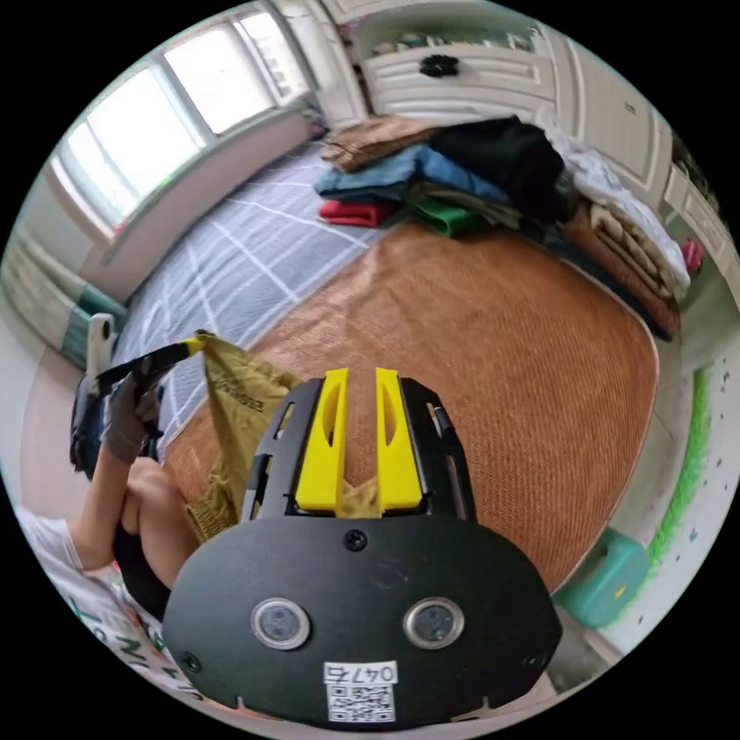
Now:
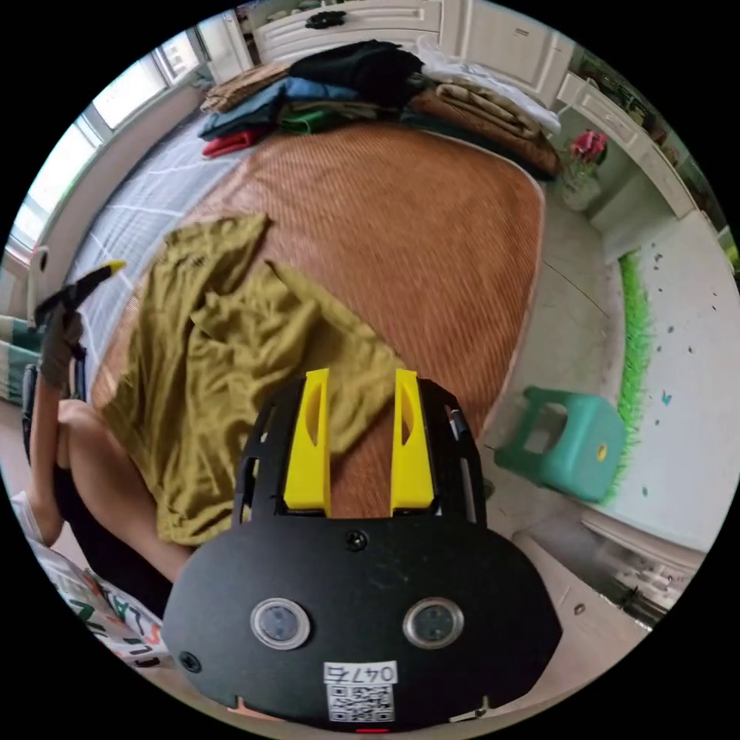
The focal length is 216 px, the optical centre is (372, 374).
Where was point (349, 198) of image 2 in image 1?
[498, 375]
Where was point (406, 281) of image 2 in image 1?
[530, 504]
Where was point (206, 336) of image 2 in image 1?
hidden
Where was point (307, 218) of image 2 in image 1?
[452, 393]
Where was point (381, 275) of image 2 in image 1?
[511, 495]
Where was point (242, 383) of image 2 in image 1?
hidden
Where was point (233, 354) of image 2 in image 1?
hidden
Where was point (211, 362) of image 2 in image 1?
hidden
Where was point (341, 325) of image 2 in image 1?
hidden
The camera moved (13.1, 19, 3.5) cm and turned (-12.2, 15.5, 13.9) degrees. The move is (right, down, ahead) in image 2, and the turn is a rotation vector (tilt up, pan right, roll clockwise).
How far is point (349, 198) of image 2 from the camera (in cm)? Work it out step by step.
Same point in image 1: (498, 375)
Lens distortion: too large to triangulate
Depth by eye: about 28.8 cm
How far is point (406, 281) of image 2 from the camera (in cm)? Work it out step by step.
Same point in image 1: (530, 504)
Lens distortion: too large to triangulate
Depth by eye: about 25.9 cm
